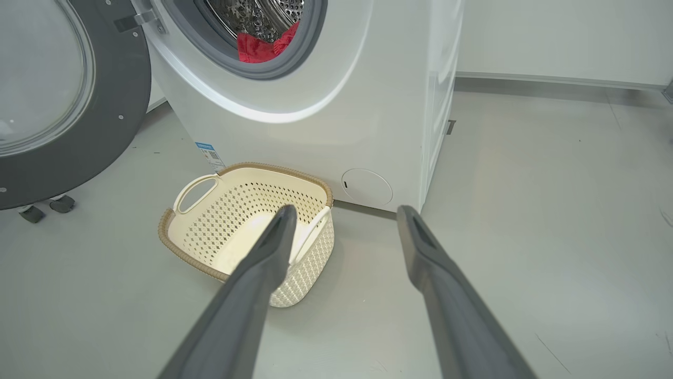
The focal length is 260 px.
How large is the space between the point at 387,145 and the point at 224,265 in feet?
1.255

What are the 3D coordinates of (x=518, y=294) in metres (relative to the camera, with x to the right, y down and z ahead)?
(0.278, 0.161, 0.386)

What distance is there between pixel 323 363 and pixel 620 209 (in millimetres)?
590

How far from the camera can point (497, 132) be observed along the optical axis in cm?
67.7

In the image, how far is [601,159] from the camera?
0.552 metres

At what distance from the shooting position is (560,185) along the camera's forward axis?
1.712ft

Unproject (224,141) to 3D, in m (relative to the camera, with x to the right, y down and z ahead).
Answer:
(-0.247, -0.104, 0.586)

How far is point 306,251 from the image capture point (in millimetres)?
361

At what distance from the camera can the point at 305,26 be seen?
344 millimetres

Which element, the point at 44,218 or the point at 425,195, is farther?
the point at 44,218

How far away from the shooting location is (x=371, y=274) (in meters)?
0.449

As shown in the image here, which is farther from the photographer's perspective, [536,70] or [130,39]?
[536,70]

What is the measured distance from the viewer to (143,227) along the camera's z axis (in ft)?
2.088

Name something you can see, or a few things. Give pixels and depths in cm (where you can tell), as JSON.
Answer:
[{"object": "round cover", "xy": [367, 186], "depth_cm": 49.2}, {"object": "washing machine door", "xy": [121, 106], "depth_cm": 42.7}, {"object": "clothes", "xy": [260, 48], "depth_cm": 47.1}, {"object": "steel drum", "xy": [252, 13]}]

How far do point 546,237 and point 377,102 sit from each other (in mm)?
381

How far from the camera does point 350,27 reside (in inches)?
12.49

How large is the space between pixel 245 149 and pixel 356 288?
1.206ft
